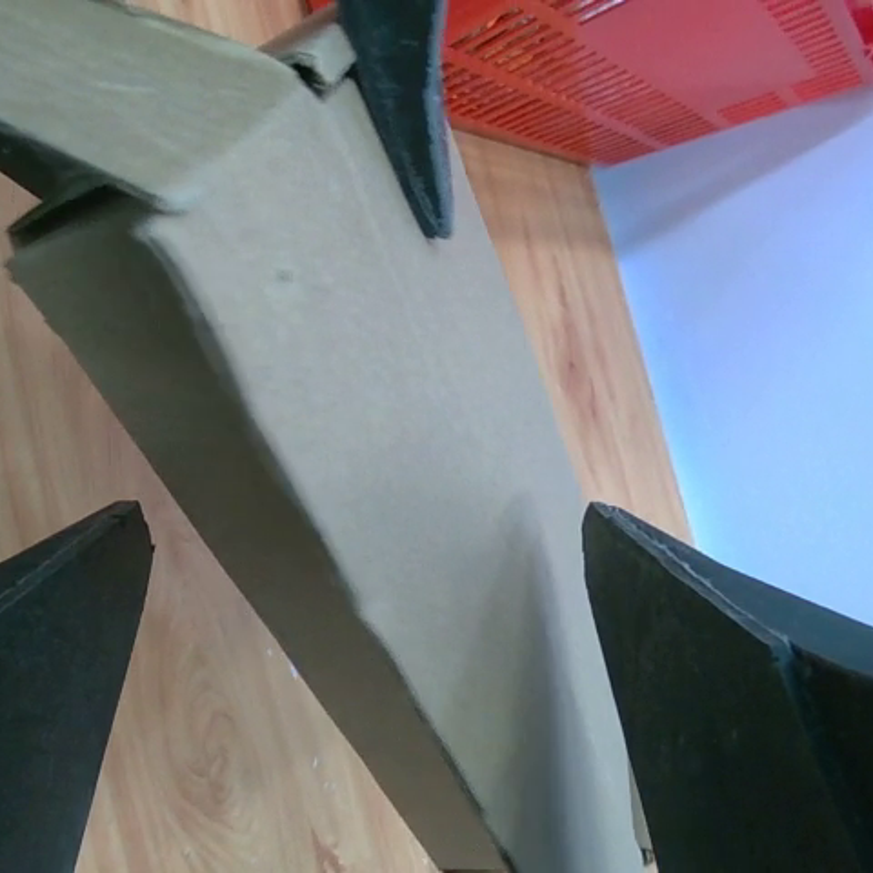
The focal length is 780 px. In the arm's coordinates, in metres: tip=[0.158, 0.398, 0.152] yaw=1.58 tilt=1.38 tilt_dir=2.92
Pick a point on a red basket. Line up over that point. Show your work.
Red basket: pixel (595, 80)
Going straight down, the gripper lands at: (11, 609)
Offset right in the picture ≈ 0.253 m
Offset up in the picture ≈ 0.339 m
Picture right, in the arm's axes = (cos(yaw), sin(yaw)) = (cos(1.58), sin(1.58)) = (-0.009, 1.000)
Picture up, in the arm's axes = (-sin(yaw), cos(yaw)) = (-1.000, -0.009)
Move = offset right * picture right + offset up * picture up = 0.253 * (-0.009, 1.000) + 0.339 * (-1.000, -0.009) = (-0.341, 0.250) m
Target = tip + move = (0.158, 0.398) + (-0.341, 0.250) = (-0.183, 0.648) m
Length of the move = sqrt((-0.341)^2 + 0.250^2) = 0.423 m
Lined up before moving (within 0.02 m)? 0.423 >= 0.02, so no
